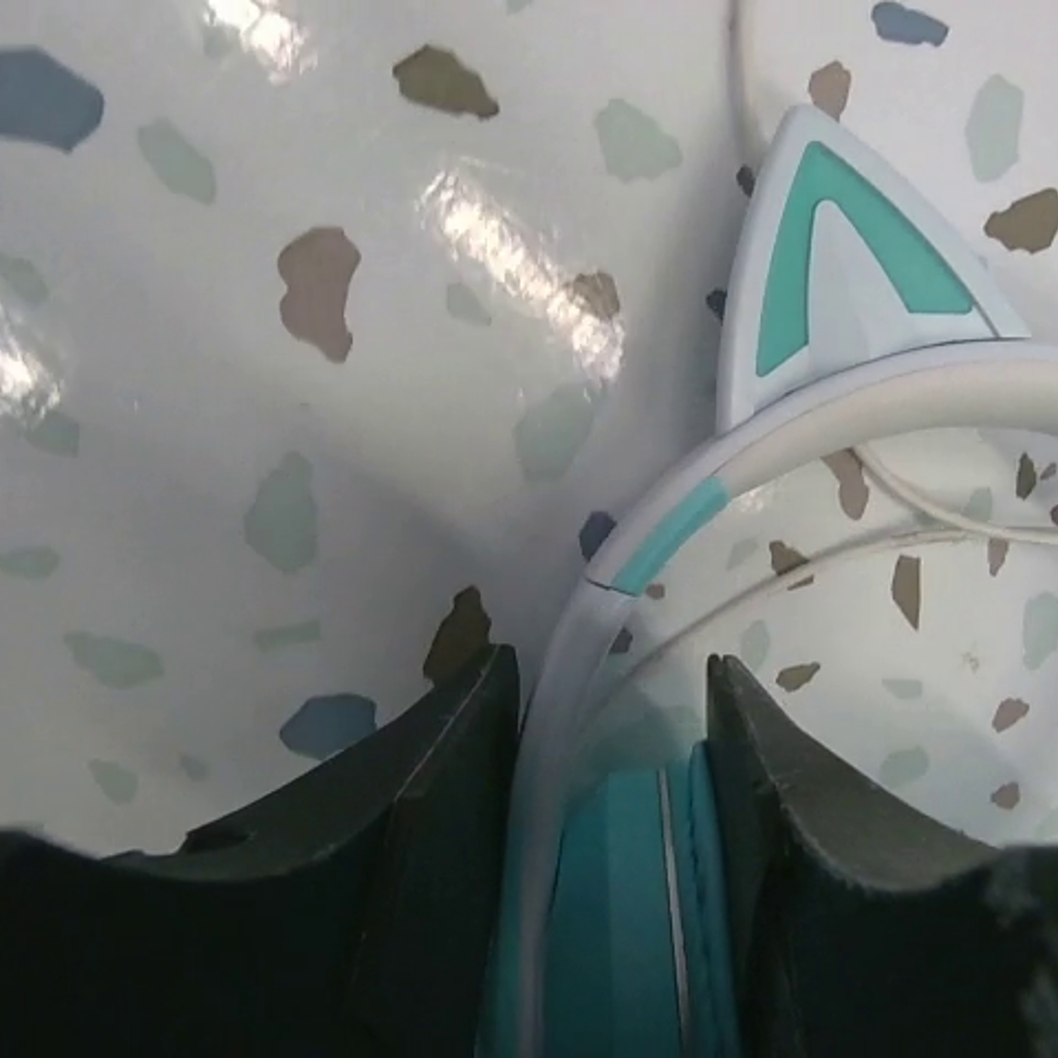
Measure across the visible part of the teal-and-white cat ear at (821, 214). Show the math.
Physical span ≈ 4.1 cm
Opposite edges: (790, 112), (867, 360)
Apparent span = sqrt((867 - 790)^2 + (360 - 112)^2) = 260 px
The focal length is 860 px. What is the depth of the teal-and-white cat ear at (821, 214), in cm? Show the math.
Distance = focal length * physical span / apparent span = 860 * 4.1 / 260 = 13.6 cm
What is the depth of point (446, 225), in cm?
13.1
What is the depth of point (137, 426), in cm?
12.3
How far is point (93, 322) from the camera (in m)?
0.117
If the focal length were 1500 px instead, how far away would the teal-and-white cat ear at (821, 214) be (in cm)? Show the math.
Distance = focal length * physical span / apparent span = 1500 * 4.1 / 260 = 23.7 cm
